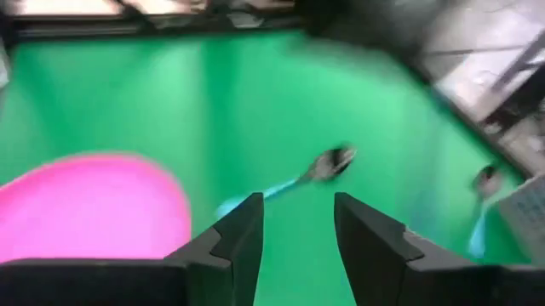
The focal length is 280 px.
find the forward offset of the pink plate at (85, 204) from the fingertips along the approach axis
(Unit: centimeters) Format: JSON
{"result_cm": 16.2}
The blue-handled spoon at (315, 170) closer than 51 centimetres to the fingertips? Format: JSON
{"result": true}
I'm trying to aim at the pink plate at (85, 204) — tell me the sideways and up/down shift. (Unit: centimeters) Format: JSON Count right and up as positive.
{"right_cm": -21.5, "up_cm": -9.9}
